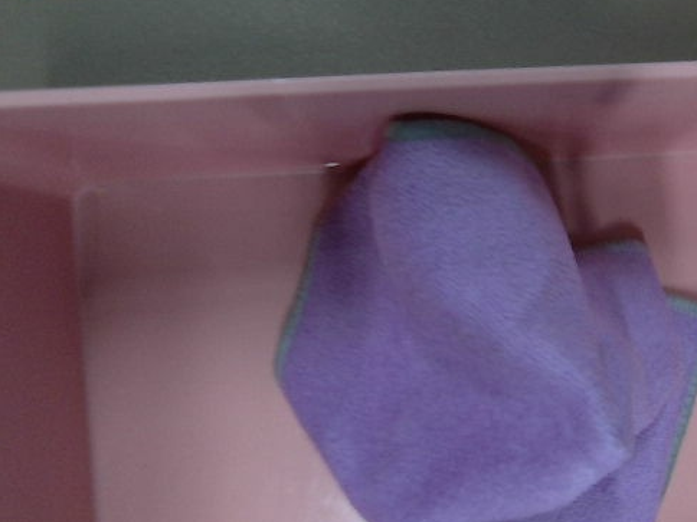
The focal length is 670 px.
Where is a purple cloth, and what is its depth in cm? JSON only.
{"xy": [490, 381], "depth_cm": 21.7}
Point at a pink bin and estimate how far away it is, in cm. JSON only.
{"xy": [154, 493], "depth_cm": 27.2}
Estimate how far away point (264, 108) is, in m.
0.185
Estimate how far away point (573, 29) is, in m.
0.277
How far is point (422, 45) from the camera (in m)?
0.274
